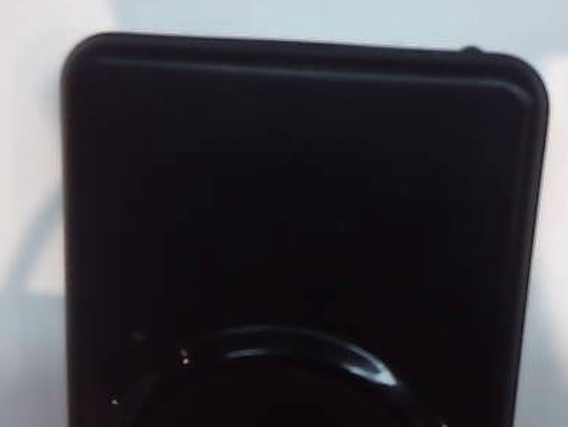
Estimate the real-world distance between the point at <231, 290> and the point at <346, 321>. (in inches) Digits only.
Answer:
0.7
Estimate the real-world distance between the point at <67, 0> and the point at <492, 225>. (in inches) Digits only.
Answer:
3.0
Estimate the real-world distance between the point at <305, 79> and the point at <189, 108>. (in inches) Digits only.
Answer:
0.7
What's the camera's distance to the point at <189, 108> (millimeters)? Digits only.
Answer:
95
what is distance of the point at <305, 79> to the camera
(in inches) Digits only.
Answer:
3.6
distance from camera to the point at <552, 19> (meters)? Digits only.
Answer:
0.100
